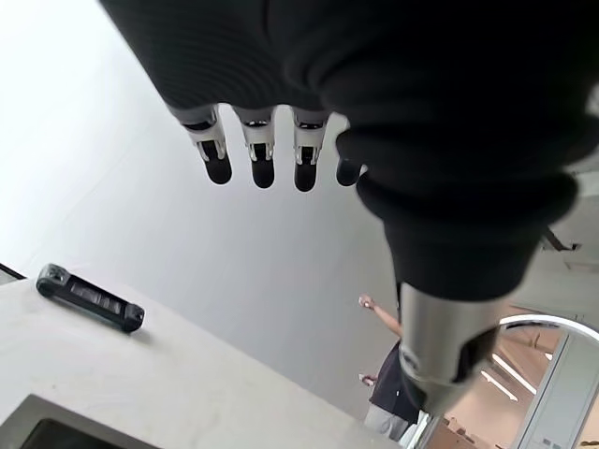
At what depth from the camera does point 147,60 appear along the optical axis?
79 millimetres

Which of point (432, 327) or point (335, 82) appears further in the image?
point (432, 327)

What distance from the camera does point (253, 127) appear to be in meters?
0.165

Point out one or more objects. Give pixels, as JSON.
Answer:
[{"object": "person", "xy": [388, 383]}]

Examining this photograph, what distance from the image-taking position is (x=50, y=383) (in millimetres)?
237

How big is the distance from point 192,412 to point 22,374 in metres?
0.166

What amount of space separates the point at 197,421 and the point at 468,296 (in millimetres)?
345

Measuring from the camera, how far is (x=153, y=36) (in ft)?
0.223

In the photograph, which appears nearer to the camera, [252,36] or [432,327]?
[252,36]

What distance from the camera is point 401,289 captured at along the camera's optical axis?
0.095 meters

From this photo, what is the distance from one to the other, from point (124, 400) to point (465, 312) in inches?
12.59

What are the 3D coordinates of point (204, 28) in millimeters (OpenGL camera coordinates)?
(-23, 48, -66)

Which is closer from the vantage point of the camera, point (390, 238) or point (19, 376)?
point (390, 238)

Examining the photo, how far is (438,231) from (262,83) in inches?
2.43

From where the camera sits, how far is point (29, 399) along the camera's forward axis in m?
0.211

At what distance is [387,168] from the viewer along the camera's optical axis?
0.066 metres

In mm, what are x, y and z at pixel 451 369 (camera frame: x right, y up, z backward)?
(57, -50, -116)

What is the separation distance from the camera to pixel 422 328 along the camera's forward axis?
4.03 inches
